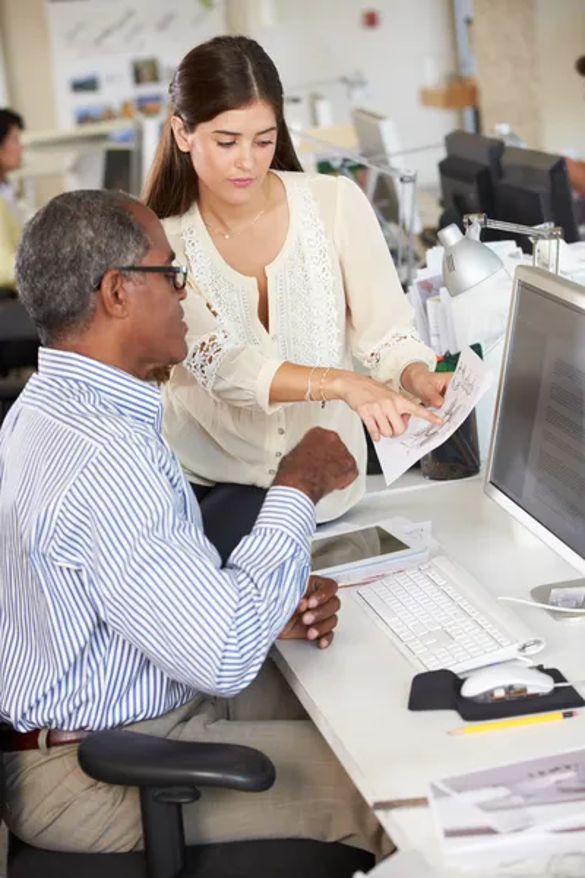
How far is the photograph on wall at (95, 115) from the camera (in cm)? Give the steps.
Edges: (74, 116), (116, 111)
Real size ≈ 29.6 cm
Size in pixels = √((116 - 74)² + (116 - 111)²) = 42 px
Focal length ≈ 1240 px
Depth = focal length · real size / size in pixels = 1240 · 29.6 / 42 = 873.9 cm
